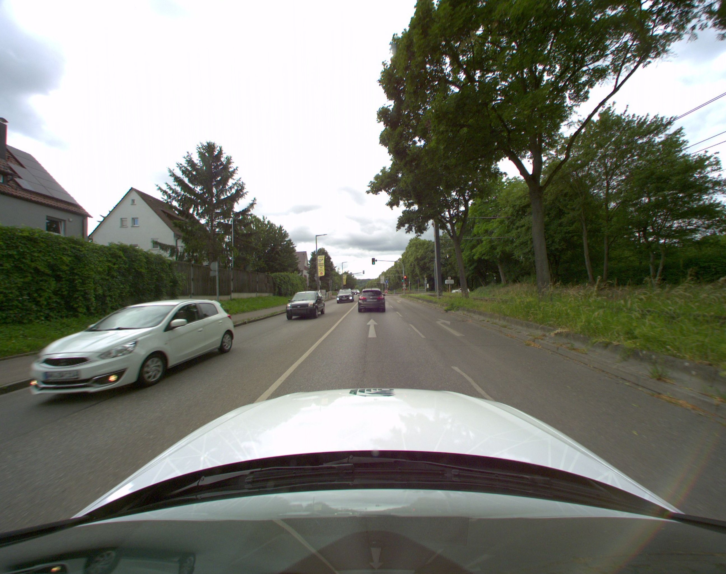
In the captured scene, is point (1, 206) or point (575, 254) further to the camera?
point (575, 254)

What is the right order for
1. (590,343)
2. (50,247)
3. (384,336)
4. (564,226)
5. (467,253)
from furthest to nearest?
(467,253), (564,226), (50,247), (384,336), (590,343)

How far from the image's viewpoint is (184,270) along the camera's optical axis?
16913 millimetres

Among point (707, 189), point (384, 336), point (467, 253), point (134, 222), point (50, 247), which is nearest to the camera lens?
point (384, 336)

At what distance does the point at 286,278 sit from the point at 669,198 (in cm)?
3355

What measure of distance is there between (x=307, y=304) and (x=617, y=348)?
1312cm

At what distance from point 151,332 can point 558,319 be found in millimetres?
9248

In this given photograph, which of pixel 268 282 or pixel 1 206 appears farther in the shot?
pixel 268 282

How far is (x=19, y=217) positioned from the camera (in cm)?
1753

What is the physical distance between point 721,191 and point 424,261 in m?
54.0

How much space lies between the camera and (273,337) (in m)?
9.25

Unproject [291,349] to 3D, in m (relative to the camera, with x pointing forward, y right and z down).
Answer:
(6.90, -1.94, 1.61)

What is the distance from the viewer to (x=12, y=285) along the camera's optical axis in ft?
27.2

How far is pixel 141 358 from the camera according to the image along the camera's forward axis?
15.7ft

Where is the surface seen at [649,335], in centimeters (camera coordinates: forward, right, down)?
(469, 485, 85)

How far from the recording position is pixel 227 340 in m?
7.30

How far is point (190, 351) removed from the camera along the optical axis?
5.81 m

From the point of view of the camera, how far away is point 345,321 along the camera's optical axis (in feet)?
40.7

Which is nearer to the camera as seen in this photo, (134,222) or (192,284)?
(192,284)

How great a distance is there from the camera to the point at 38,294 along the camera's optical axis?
8993mm

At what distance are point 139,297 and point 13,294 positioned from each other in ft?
17.8

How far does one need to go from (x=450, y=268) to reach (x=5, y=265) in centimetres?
6297

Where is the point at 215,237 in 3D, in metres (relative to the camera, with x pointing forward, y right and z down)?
(23.78, -13.34, -4.10)
